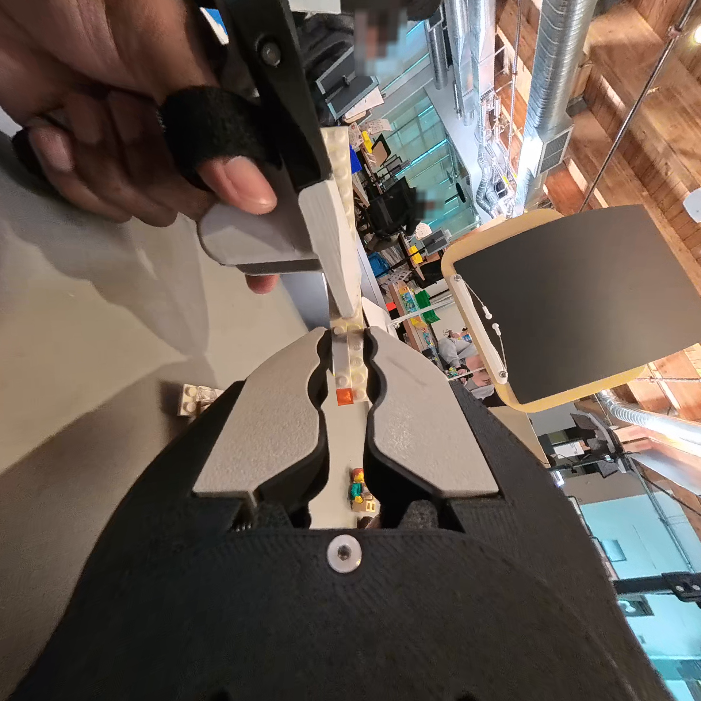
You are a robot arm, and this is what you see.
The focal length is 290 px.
Who's farther from the camera here, pixel 216,143 or pixel 600,100? Reply in plain English.

Between pixel 216,143 and pixel 600,100, the one lying at greater depth is pixel 600,100.

Straight-line distance, pixel 377,98 to pixel 233,126? Reply in plain English.

A straight line from pixel 377,98 to pixel 233,126 would be 3.5 m long.

Compute the depth of pixel 660,192 in camera coordinates. Reply in plain English.

In this image, the depth of pixel 660,192 is roughly 3.3 m.

Between pixel 660,192 and pixel 216,143, how far is it? Reply in plain English.

The straight-line distance between pixel 216,143 and pixel 660,192 is 5.1 m.

Would you say pixel 367,155 or pixel 377,98 is farther from the camera? Reply in plain English.

Measured from the camera, the farther of pixel 367,155 and pixel 377,98 is pixel 367,155.

camera to pixel 690,686 distance pls
Reply in plain English.

From where the picture was taken, pixel 690,686 is about 4.4 m away.

Compute the depth of pixel 233,126 in camera coordinates. Reply in plain English.

From where the picture was taken, pixel 233,126 is about 0.1 m away.

